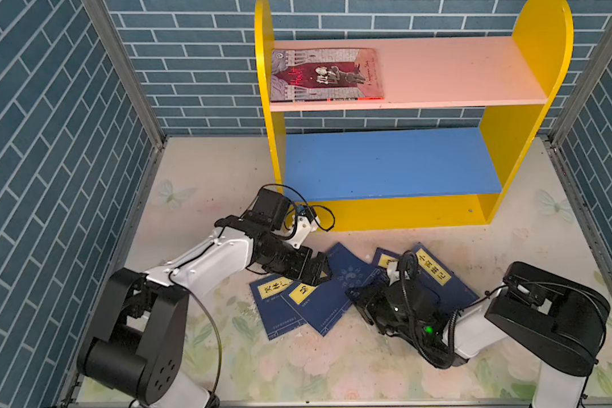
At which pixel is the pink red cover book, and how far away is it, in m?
(300, 74), 0.764 m
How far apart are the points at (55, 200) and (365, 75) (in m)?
0.67
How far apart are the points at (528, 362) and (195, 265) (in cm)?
68.4
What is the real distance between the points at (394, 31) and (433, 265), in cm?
56.6
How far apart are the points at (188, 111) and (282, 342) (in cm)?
71.7
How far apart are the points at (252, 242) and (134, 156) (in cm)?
70.2
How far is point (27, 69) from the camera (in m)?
0.76
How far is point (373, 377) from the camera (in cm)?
81.6
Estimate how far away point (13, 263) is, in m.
0.72
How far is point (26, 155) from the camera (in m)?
0.76
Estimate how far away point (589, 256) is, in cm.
100.0
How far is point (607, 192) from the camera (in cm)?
105.8
